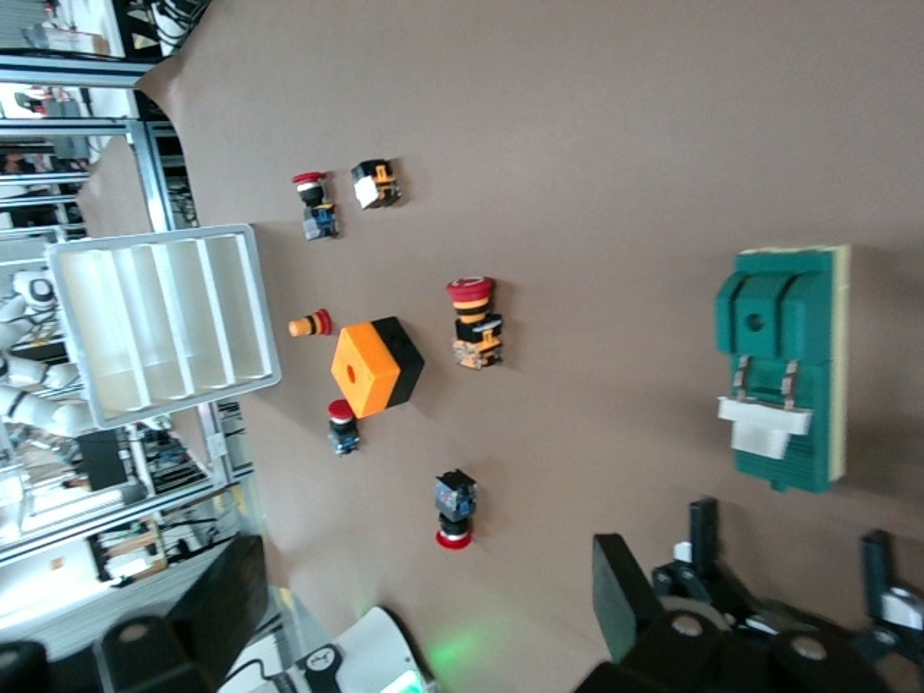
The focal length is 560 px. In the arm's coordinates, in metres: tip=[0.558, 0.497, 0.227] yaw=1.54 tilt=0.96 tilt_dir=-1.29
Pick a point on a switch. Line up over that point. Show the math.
Switch: pixel (784, 368)
Going straight down, the gripper lands at: (762, 381)
Error right in the picture ≈ 0.010 m
Error up in the picture ≈ 0.010 m
Picture right, in the arm's axes = (cos(yaw), sin(yaw)) = (cos(1.54), sin(1.54)) = (0.031, 1.000)
Picture up, in the arm's axes = (-sin(yaw), cos(yaw)) = (-1.000, 0.031)
Move = error right * picture right + error up * picture up = 0.010 * (0.031, 1.000) + 0.010 * (-1.000, 0.031) = (-0.010, 0.010) m
Goal = tip + move = (0.558, 0.497) + (-0.010, 0.010) = (0.548, 0.507) m
Distance to move = sqrt((-0.010)^2 + 0.010^2) = 0.014 m
Lined up to begin with (within 0.02 m)? 0.014 < 0.02, so yes
